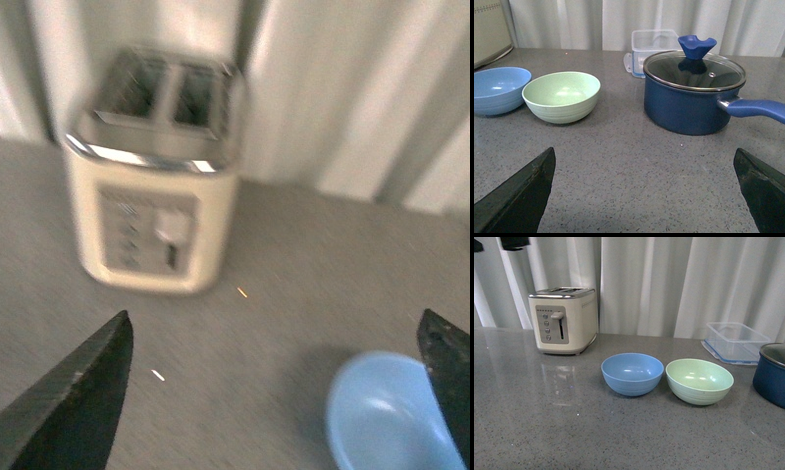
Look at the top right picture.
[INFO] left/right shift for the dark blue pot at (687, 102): Right 3.4 in
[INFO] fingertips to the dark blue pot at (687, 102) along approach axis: 8.1 in
